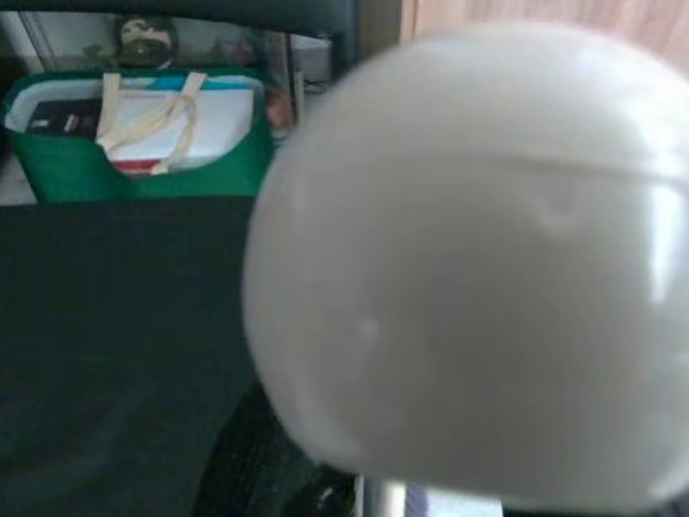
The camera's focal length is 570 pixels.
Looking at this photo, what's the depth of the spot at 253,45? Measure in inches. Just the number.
45.8
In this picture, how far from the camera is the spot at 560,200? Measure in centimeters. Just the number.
7.1
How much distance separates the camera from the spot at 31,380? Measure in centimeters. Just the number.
41.7
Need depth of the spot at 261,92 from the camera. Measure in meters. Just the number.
0.952
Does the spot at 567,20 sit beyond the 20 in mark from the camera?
yes
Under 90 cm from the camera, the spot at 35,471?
yes
